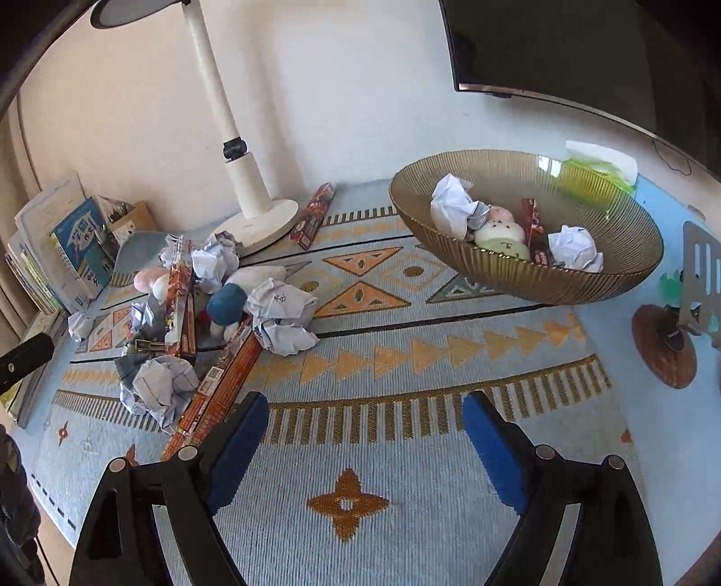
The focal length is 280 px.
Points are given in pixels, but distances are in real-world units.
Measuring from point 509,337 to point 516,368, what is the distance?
27 mm

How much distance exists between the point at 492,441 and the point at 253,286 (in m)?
0.216

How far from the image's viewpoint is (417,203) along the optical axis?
0.836 ft

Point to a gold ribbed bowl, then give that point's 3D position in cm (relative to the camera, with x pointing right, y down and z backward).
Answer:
(518, 280), at (8.9, -2.3, -14.0)

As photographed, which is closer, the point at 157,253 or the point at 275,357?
the point at 275,357

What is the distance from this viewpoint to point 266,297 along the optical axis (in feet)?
0.614

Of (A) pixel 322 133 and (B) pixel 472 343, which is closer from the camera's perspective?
(B) pixel 472 343

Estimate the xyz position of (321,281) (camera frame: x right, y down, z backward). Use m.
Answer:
(-0.041, -0.038, -0.266)

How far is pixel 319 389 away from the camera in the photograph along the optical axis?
183mm

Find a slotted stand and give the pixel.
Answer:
[699,280]

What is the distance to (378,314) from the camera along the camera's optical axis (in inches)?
8.71

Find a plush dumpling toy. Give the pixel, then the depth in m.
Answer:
(500,235), 0.218 m

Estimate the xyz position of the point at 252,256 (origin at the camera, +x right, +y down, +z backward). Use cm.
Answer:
(-14.2, -8.2, -33.0)

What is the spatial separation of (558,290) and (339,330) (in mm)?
159

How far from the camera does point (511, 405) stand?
5.82 inches

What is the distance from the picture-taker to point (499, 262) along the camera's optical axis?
0.138 metres

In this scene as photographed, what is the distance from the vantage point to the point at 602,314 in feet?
0.567

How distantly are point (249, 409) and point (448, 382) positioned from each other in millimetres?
123

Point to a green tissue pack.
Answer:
(614, 174)

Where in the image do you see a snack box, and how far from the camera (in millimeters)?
[313, 217], 340 millimeters

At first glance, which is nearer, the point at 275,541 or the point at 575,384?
the point at 275,541

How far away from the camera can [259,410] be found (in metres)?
0.099
